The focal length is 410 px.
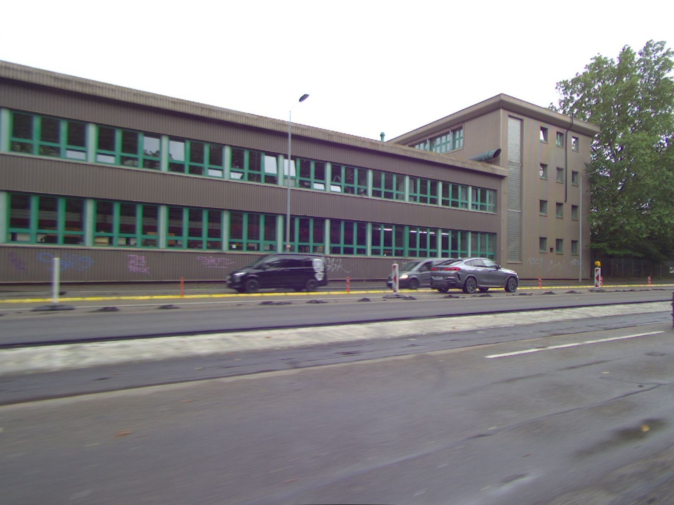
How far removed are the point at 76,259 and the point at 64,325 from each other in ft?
56.2

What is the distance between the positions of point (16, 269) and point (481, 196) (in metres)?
36.1

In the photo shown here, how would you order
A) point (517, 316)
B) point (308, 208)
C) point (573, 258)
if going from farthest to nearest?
point (573, 258) → point (308, 208) → point (517, 316)

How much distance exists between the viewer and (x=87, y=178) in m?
22.4

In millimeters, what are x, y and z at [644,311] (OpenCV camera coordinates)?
(10248, 1873, 13505)

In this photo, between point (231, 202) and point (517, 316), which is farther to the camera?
point (231, 202)

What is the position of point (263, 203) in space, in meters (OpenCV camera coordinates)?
(-4.74, -3.06, 27.22)

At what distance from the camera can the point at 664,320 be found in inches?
432

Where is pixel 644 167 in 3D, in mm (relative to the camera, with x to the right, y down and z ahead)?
(36136, -9587, 47806)

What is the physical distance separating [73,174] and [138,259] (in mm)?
5257

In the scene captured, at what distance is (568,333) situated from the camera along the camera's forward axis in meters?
8.57

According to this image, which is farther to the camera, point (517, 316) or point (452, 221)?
point (452, 221)

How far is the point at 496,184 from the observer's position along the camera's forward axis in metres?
38.7

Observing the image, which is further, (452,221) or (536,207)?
(536,207)

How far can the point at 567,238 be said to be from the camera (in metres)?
44.3

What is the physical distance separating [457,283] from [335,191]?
1363cm

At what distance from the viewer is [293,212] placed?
93.1 feet

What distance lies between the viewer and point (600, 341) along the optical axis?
301 inches

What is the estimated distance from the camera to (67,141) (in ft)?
72.4

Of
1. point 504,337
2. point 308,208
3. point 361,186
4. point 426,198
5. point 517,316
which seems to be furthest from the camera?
point 426,198

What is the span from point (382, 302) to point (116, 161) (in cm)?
1830

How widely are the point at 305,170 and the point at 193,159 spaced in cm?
874

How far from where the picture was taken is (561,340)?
7701 millimetres
